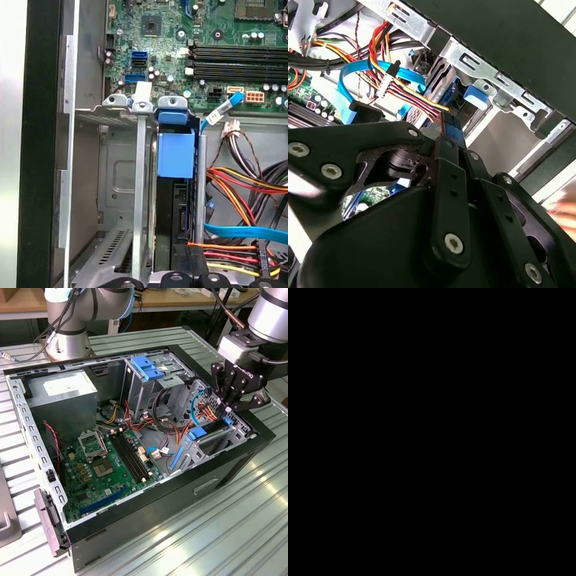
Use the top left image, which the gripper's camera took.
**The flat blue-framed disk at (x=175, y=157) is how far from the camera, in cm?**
17.2

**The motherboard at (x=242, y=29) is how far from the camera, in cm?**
30.2

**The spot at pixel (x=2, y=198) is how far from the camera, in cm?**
35.0

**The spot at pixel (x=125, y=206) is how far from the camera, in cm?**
32.9

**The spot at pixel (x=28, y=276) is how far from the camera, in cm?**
16.4

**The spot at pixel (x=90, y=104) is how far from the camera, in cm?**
28.5

